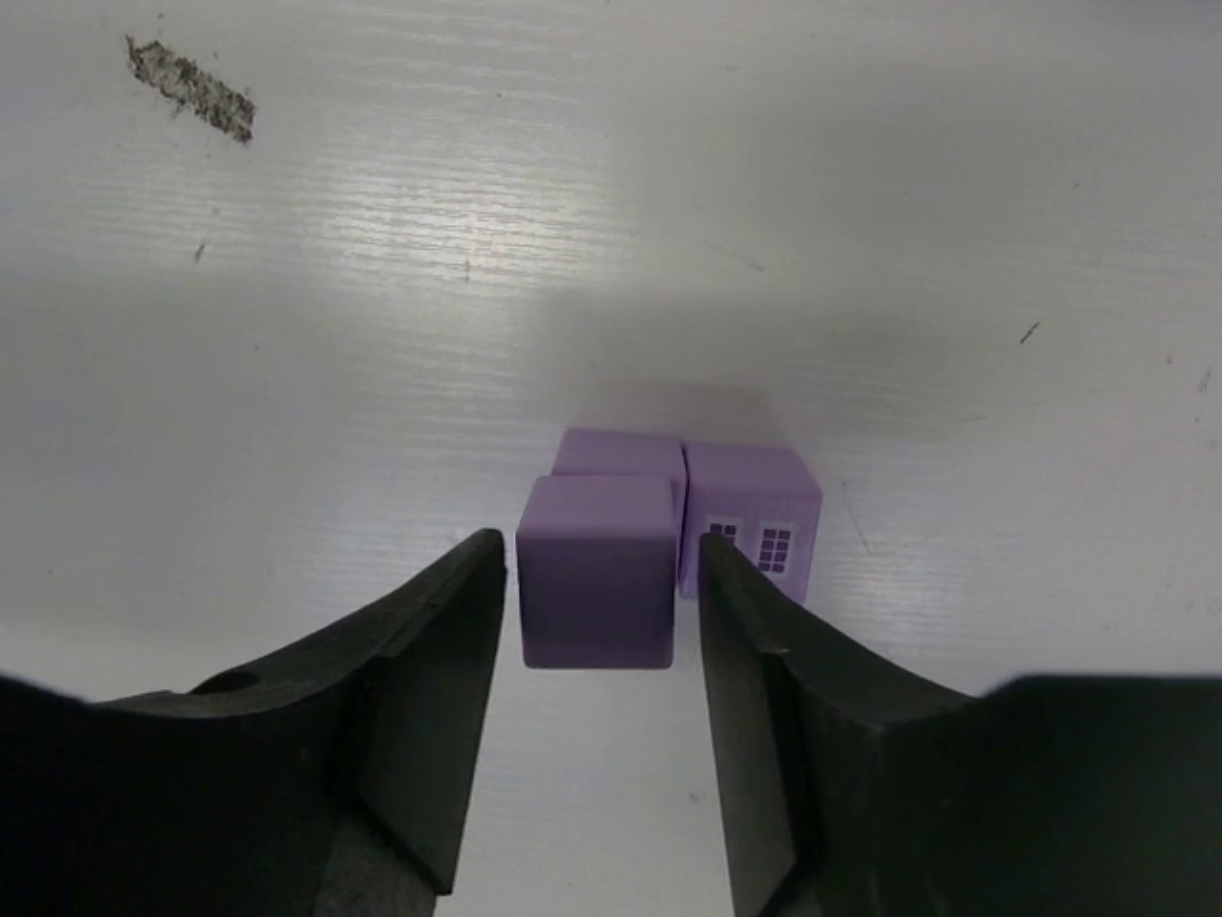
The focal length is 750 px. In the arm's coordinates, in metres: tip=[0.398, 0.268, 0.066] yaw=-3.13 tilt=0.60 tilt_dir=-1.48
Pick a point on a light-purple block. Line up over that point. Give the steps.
Light-purple block: pixel (596, 533)
Spot straight below the gripper: (598, 549)
Error right in the image ≈ 0.001 m
Error up in the image ≈ 0.008 m
Image right, in the arm's axes = (cos(yaw), sin(yaw)) = (cos(-3.13), sin(-3.13)) = (-1.000, -0.012)
Image up, in the arm's axes = (-sin(yaw), cos(yaw)) = (0.012, -1.000)
Move = error right · image right + error up · image up = 0.001 · (-1.000, -0.012) + 0.008 · (0.012, -1.000) = (-0.001, -0.008) m
New position = tip + move = (0.398, 0.268) + (-0.001, -0.008) = (0.397, 0.260) m
Distance to move = √((-0.001)² + (-0.008)²) = 0.008 m
Lined up before the move (within 0.02 m)? 0.008 < 0.02, so yes
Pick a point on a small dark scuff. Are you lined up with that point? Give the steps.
Small dark scuff: pixel (159, 67)
Spot straight below the gripper: (598, 549)
Error right in the image ≈ -0.104 m
Error up in the image ≈ 0.097 m
Image right, in the arm's axes = (cos(yaw), sin(yaw)) = (cos(-3.13), sin(-3.13)) = (-1.000, -0.012)
Image up, in the arm's axes = (-sin(yaw), cos(yaw)) = (0.012, -1.000)
Move = error right · image right + error up · image up = -0.104 · (-1.000, -0.012) + 0.097 · (0.012, -1.000) = (0.105, -0.096) m
New position = tip + move = (0.398, 0.268) + (0.105, -0.096) = (0.503, 0.172) m
Distance to move = √(0.105² + (-0.096)²) = 0.142 m
Lined up (within 0.02 m)? 0.142 ≥ 0.02, so no
